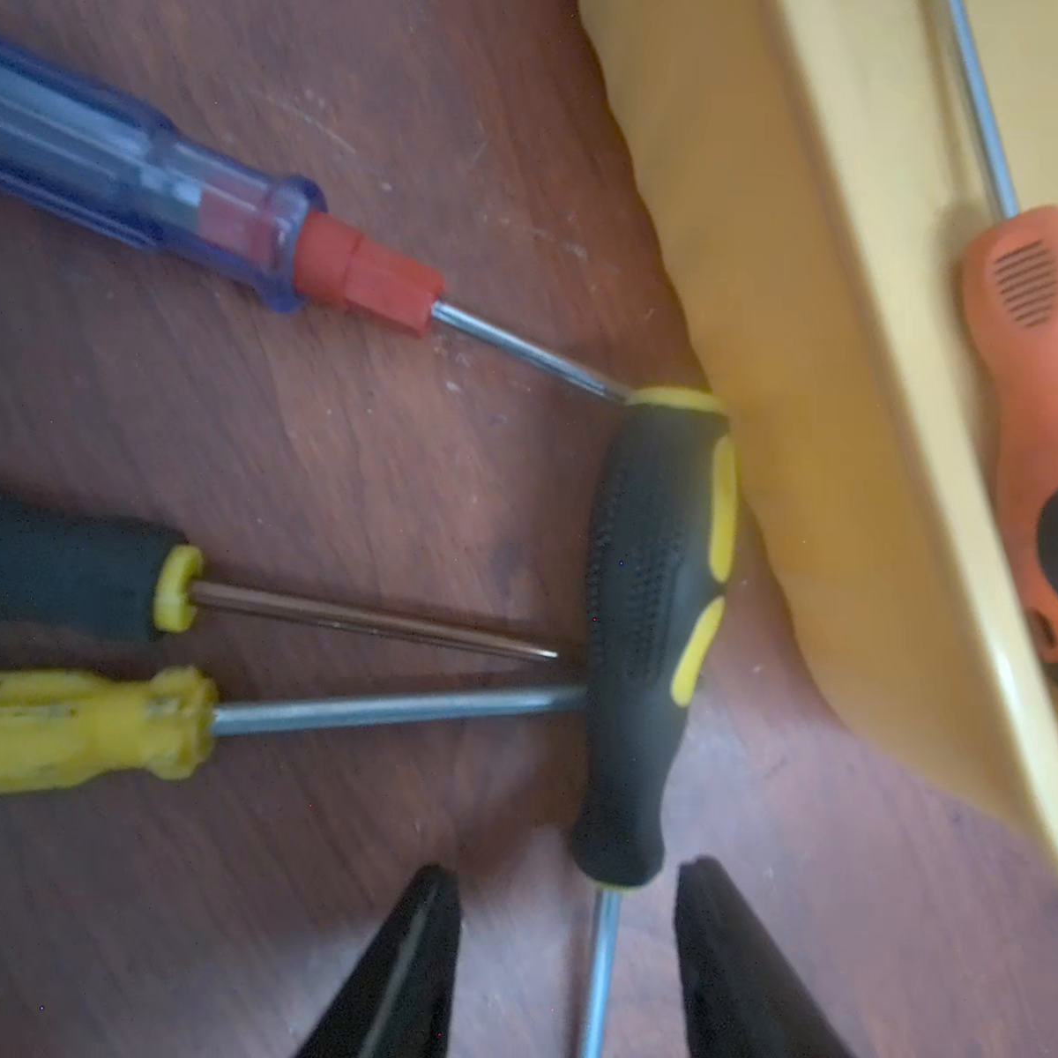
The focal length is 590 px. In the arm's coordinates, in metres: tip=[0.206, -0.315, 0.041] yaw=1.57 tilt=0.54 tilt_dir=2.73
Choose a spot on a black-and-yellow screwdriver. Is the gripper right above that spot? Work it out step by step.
Black-and-yellow screwdriver: pixel (646, 622)
Where the gripper would land: (540, 807)
Offset right in the picture: about 0.013 m
Offset up in the picture: about 0.039 m
Picture right, in the arm's axes = (cos(yaw), sin(yaw)) = (cos(1.57), sin(1.57)) = (0.001, 1.000)
Picture up, in the arm's axes = (-sin(yaw), cos(yaw)) = (-1.000, 0.001)
Move = offset right * picture right + offset up * picture up = 0.013 * (0.001, 1.000) + 0.039 * (-1.000, 0.001) = (-0.039, 0.013) m
Target = tip + move = (0.206, -0.315) + (-0.039, 0.013) = (0.167, -0.302) m
Length of the move = sqrt((-0.039)^2 + 0.013^2) = 0.041 m
Lined up (within 0.02 m)? 0.041 >= 0.02, so no
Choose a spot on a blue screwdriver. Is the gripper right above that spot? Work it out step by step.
Blue screwdriver: pixel (14, 119)
Where the gripper would land: (540, 807)
Offset right in the picture: about -0.084 m
Offset up in the picture: about 0.112 m
Picture right, in the arm's axes = (cos(yaw), sin(yaw)) = (cos(1.57), sin(1.57)) = (0.001, 1.000)
Picture up, in the arm's axes = (-sin(yaw), cos(yaw)) = (-1.000, 0.001)
Move = offset right * picture right + offset up * picture up = -0.084 * (0.001, 1.000) + 0.112 * (-1.000, 0.001) = (-0.112, -0.084) m
Target = tip + move = (0.206, -0.315) + (-0.112, -0.084) = (0.094, -0.399) m
Length of the move = sqrt((-0.112)^2 + (-0.084)^2) = 0.140 m
Lined up (within 0.02 m)? 0.140 >= 0.02, so no
